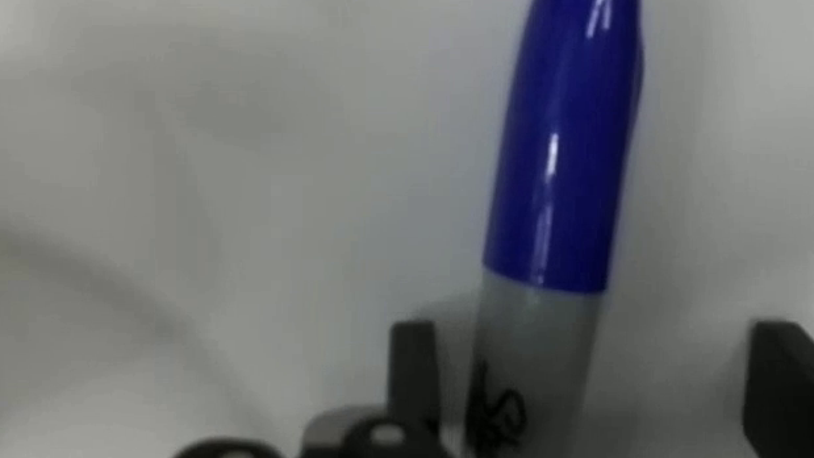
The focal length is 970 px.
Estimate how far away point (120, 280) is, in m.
0.158
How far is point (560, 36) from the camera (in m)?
0.135
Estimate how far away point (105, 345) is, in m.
0.160
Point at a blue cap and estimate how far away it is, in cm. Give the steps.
Pixel: (580, 50)
Opposite edges: (509, 105), (631, 126)
Size in the image = √((631 − 509)² + (126 − 105)²) = 124 px
Physical size ≈ 1.8 cm
Depth = focal length × physical size ÷ size in the image = 970 × 1.8 ÷ 124 = 14.1 cm
